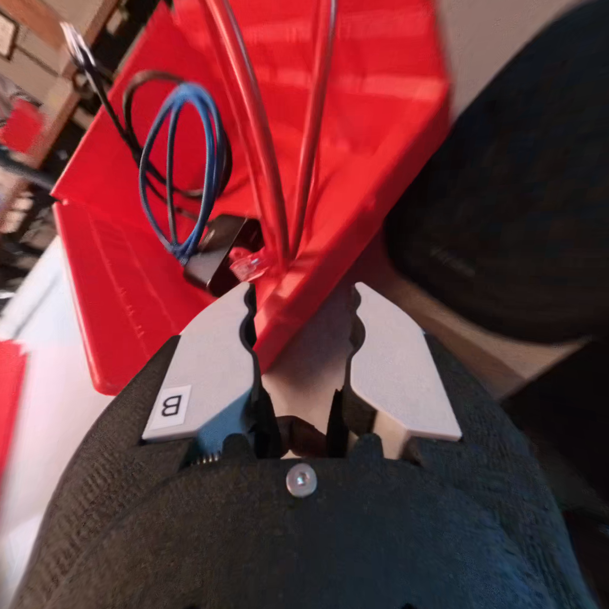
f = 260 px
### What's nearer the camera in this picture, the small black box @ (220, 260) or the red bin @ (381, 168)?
The red bin

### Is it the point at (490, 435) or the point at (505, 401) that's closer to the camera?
The point at (490, 435)

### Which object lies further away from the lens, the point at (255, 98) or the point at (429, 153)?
The point at (429, 153)

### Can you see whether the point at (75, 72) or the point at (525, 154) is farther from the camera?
The point at (75, 72)

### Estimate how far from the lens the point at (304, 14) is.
Approximately 14.0 cm

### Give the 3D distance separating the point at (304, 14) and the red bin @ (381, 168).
Approximately 10.1 cm

